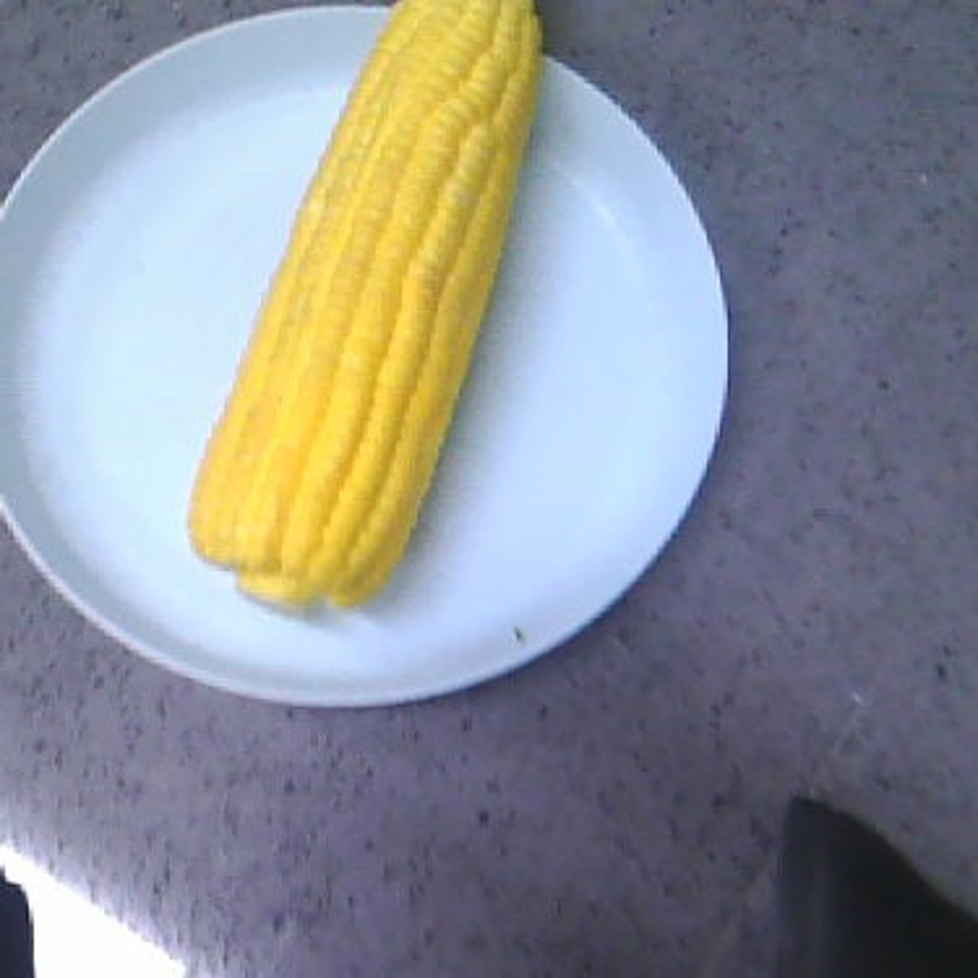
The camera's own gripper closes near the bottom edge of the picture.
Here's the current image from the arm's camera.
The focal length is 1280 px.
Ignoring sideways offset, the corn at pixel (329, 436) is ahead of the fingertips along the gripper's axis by 176 mm.
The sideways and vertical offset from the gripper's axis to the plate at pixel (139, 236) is 70 mm left and 41 mm up.
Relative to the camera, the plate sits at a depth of 337 mm.
